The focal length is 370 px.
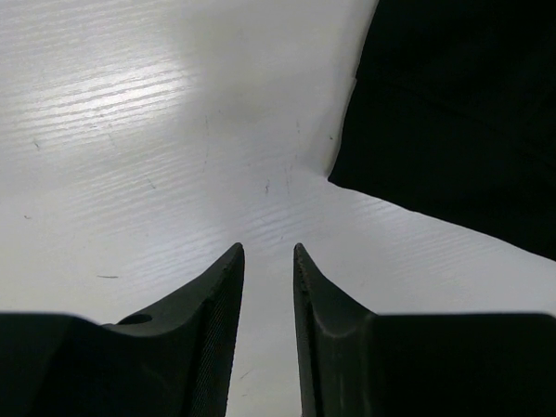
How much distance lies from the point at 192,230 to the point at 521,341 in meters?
0.214

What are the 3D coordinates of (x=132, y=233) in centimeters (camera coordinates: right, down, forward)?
(-9.0, 1.5, 22.5)

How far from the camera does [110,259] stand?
229 mm

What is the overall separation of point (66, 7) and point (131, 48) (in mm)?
34

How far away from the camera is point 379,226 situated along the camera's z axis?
25.4 centimetres

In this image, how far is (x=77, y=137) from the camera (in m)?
0.201

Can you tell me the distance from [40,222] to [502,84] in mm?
297

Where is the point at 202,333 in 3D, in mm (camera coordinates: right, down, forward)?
(-16, 26, 77)

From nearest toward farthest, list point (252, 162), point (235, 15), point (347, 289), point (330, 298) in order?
point (330, 298)
point (235, 15)
point (252, 162)
point (347, 289)

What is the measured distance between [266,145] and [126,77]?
0.085 meters

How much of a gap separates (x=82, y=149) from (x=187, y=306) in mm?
159

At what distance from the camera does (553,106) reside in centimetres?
24.0

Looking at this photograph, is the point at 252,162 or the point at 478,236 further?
the point at 478,236

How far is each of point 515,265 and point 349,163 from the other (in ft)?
0.572

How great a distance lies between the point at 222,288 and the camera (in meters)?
0.099

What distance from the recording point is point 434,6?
0.206m

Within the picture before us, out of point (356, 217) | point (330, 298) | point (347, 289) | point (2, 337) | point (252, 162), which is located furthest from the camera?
point (347, 289)

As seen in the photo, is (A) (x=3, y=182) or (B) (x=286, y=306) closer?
(A) (x=3, y=182)

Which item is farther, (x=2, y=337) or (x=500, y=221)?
(x=500, y=221)

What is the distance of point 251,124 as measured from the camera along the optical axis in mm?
214

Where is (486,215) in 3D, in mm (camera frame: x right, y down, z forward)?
(153, 5, 264)

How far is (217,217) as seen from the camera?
231mm

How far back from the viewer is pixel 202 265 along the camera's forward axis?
0.241m
